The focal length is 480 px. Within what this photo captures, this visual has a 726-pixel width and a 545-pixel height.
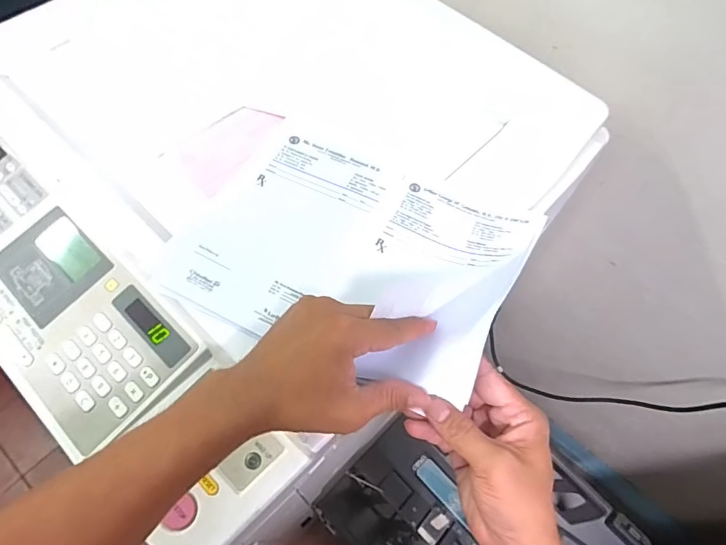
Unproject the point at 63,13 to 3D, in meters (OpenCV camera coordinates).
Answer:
(-0.354, -0.306, 0.566)

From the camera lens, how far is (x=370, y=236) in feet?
1.440

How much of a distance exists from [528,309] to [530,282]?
8.7 centimetres

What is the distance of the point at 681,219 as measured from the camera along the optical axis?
0.632m

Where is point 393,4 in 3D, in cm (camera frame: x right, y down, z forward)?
(4.0, -34.8, 62.0)

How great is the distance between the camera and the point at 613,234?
0.719 metres

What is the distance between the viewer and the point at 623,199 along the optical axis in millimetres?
673

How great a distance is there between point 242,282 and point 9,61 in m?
0.396

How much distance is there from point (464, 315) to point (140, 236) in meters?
0.292

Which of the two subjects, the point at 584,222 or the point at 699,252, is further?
the point at 584,222

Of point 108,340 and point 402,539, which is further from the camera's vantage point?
point 402,539

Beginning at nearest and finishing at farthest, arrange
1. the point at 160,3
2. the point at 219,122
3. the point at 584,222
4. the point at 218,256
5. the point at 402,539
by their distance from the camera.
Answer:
the point at 218,256 → the point at 219,122 → the point at 160,3 → the point at 584,222 → the point at 402,539

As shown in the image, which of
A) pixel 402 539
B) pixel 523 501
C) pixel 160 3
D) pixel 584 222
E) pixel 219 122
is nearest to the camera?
pixel 523 501

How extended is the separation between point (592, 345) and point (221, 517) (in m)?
0.770

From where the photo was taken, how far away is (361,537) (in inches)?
33.92

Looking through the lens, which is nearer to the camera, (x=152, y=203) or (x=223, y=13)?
(x=152, y=203)

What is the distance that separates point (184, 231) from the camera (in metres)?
0.432

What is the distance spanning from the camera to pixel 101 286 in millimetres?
450

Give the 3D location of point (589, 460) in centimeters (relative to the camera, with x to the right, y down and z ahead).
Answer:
(60.4, 50.3, 127.5)

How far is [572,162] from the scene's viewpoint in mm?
505

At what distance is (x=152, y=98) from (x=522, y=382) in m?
0.984

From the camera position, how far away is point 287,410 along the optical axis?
30.2 centimetres

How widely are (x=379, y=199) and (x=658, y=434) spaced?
0.915m
